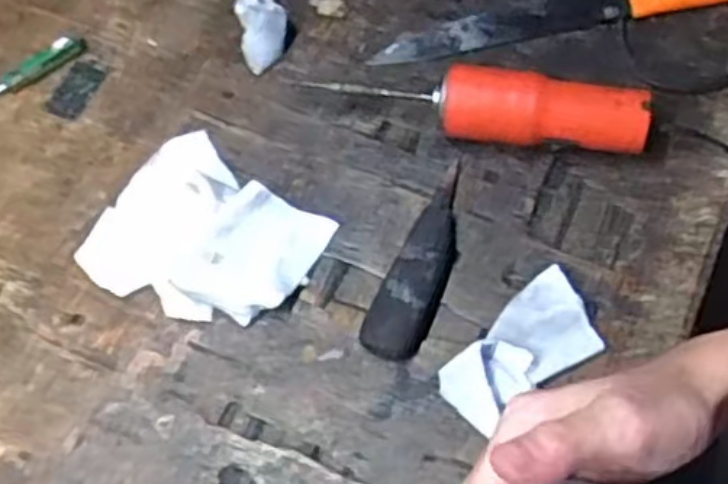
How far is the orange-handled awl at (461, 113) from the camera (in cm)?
55.5
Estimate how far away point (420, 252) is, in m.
0.512
